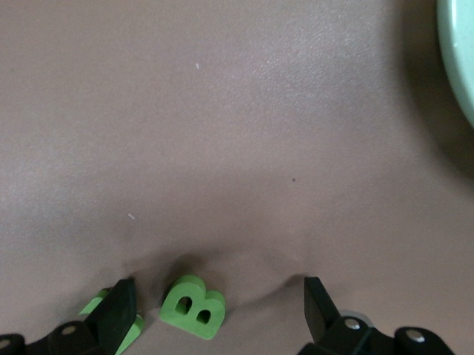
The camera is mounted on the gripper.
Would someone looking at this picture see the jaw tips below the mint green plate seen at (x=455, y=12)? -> yes
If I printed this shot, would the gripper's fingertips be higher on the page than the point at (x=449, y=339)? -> yes
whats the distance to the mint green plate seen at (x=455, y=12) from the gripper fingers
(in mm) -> approximately 165 mm
